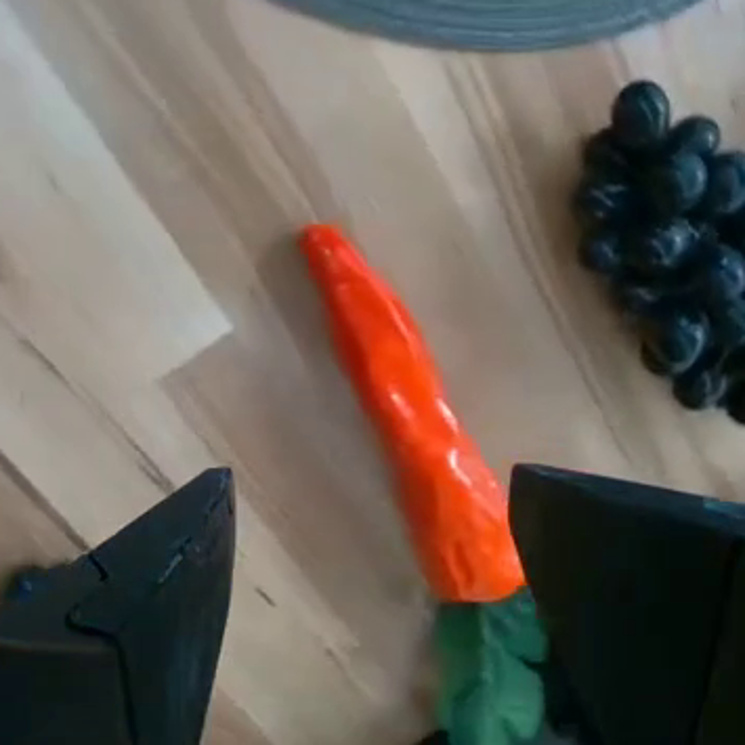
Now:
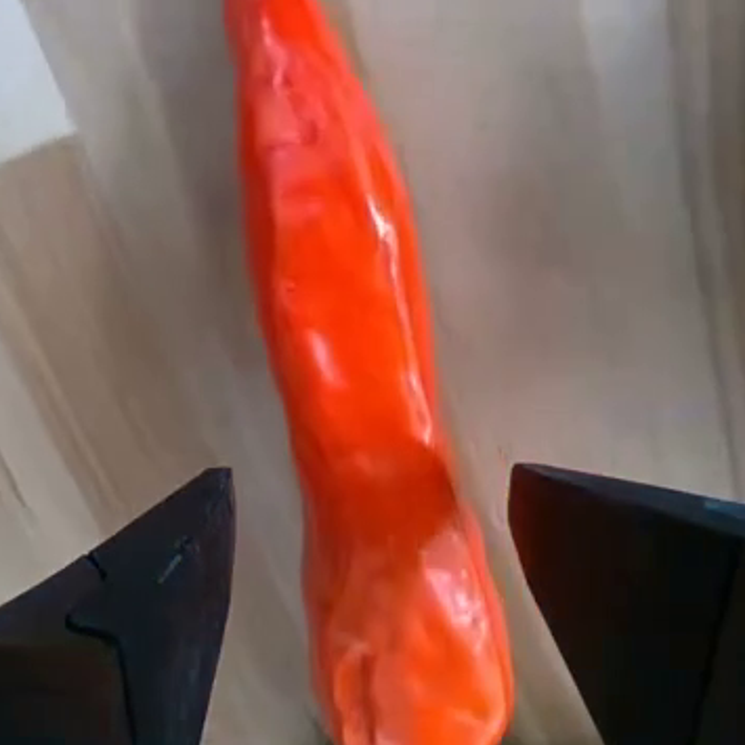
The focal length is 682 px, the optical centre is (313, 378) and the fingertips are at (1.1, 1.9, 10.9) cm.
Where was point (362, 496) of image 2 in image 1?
[437, 462]
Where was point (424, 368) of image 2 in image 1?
[444, 395]
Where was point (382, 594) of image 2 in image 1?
[458, 507]
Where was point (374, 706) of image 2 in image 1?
[469, 565]
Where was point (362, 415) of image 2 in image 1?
[424, 425]
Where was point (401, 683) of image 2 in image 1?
[479, 548]
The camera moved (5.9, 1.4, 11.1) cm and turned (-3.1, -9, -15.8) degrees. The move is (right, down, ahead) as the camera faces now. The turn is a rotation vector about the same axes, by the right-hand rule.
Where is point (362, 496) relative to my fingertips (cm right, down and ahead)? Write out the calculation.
Match in image 1: (437, 462)
Lens distortion: small
Without the rotation = (437, 462) rotated by (3.1, 9, 15.8) degrees = (525, 474)
Disparity in x = 525 - 362 = 163 px
Pixels from centre = 525 - 313 = 212 px
Depth = (focal length * move right - pixels from centre * move ahead) / disparity = (682 * 5.9 - 212 * 11.1) / 163 = (4023.8 - 2353.2) / 163 = 1670.6 / 163 = 10.2 cm
Right of the camera = (x - centre x) * depth / focal length = (362 - 313) * 10.2 / 682 = 0.7 cm
Down from the camera = (y - centre y) * depth / focal length = (496 - 378) * 10.2 / 682 = 1.8 cm
Offset = (right, down, depth) - fingertips = (0.7, 1.8, 10.2) - (1.1, 1.9, 10.9) = (-0.4, -0.1, -0.7) cm
Between the fingers? yes
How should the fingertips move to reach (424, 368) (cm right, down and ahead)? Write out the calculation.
Match in image 1: (444, 395)
Lens distortion: small
Without the rotation = (444, 395) rotated by (3.1, 9, 15.8) degrees = (553, 410)
Disparity in x = 553 - 424 = 129 px
Pixels from centre = 553 - 313 = 240 px
Depth = (focal length * move right - pixels from centre * move ahead) / disparity = (682 * 5.9 - 240 * 11.1) / 129 = (4023.8 - 2664) / 129 = 1359.8 / 129 = 10.5 cm
Right of the camera = (x - centre x) * depth / focal length = (424 - 313) * 10.5 / 682 = 1.7 cm
Down from the camera = (y - centre y) * depth / focal length = (368 - 378) * 10.5 / 682 = -0.2 cm
Offset = (right, down, depth) - fingertips = (1.7, -0.2, 10.5) - (1.1, 1.9, 10.9) = (0.6, -2.1, -0.4) cm
Between the fingers? no
